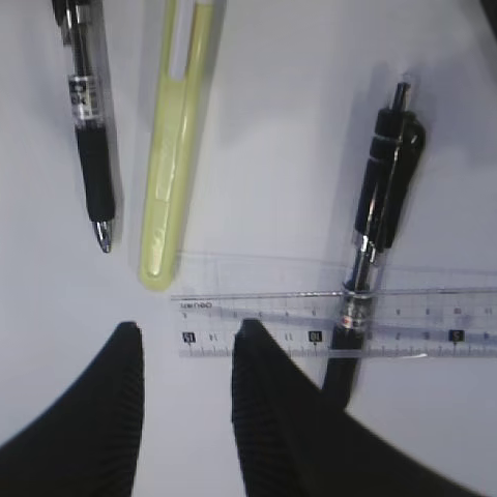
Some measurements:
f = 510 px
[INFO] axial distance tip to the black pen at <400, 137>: 0.06 m.
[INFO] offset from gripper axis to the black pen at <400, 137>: Right: 0.07 m; up: 0.03 m.
